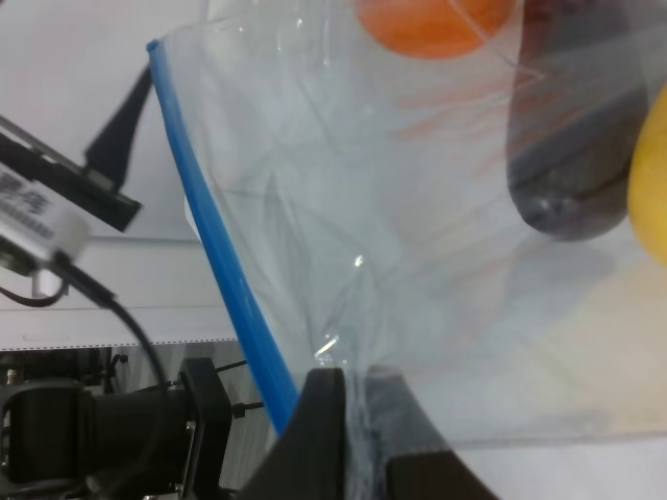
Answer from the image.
In this image, the depth of the spot at pixel (172, 296) is roughly 155.6 cm.
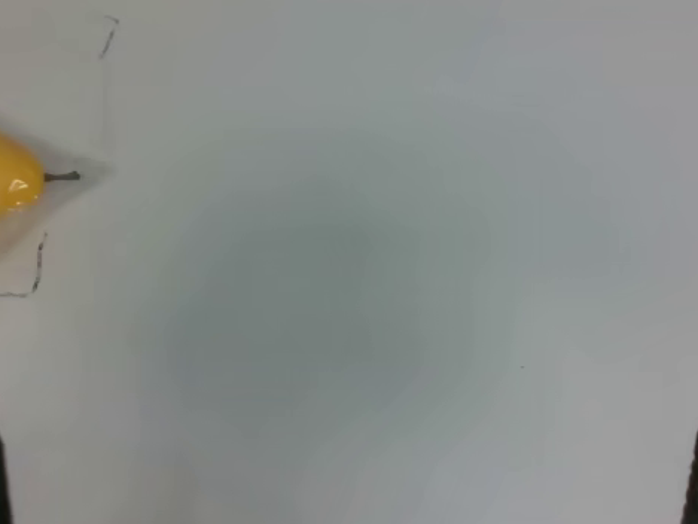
In this image, the depth of the spot at pixel (442, 149) is roughly 54.0 cm.
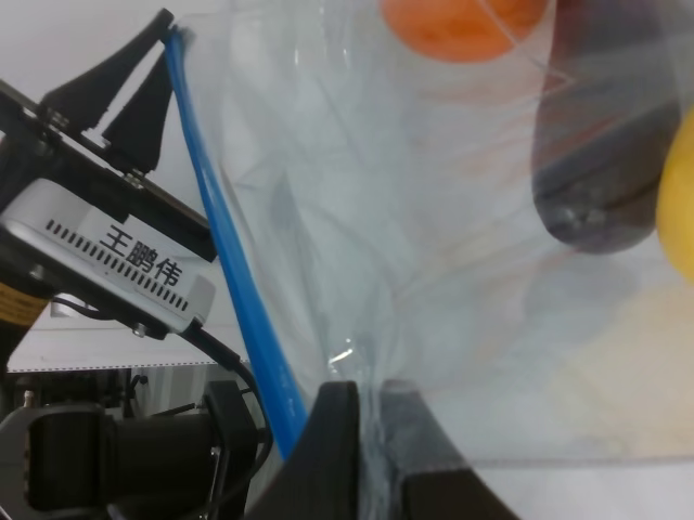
In this image, the depth of the spot at pixel (220, 433) is roughly 58.3 cm.
